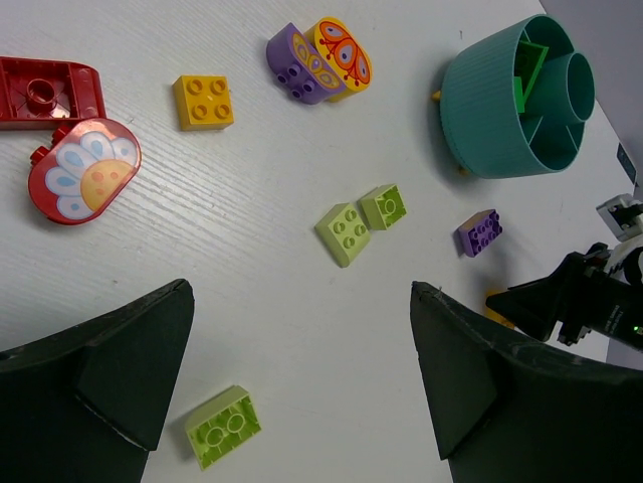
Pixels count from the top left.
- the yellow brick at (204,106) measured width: 3.5cm.
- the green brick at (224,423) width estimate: 4.6cm.
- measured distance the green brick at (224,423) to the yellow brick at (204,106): 21.2cm.
